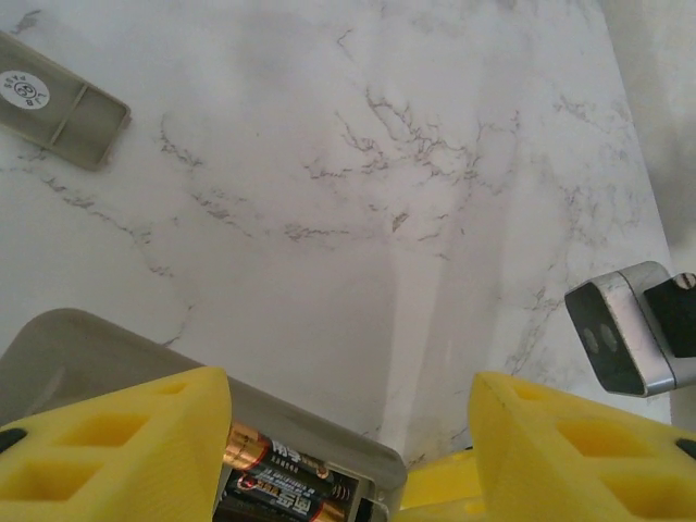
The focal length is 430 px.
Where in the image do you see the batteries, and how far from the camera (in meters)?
[278, 481], 0.116 meters

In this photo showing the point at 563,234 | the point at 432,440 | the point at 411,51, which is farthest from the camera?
the point at 563,234

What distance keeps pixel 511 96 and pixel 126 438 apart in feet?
0.998

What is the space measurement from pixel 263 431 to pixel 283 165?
0.096 meters

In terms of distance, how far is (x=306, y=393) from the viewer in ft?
0.507

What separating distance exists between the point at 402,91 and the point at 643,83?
0.437 meters

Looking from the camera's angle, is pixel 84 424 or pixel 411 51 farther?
pixel 411 51

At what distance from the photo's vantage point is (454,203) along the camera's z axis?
0.755ft

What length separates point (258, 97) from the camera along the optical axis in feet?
0.532

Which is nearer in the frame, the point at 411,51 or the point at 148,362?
the point at 148,362

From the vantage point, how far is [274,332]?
15.1cm

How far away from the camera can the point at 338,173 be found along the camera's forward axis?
0.595 ft

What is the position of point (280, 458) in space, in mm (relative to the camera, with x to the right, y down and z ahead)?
(-18, 54, 116)

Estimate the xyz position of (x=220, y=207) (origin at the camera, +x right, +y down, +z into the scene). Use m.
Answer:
(-0.043, -0.018, 0.145)

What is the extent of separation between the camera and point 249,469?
0.364 ft

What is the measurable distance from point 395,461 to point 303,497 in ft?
0.139

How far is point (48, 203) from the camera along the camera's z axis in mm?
114

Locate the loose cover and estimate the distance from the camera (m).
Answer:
(60, 98), 0.119 m

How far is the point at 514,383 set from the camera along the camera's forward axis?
0.276ft
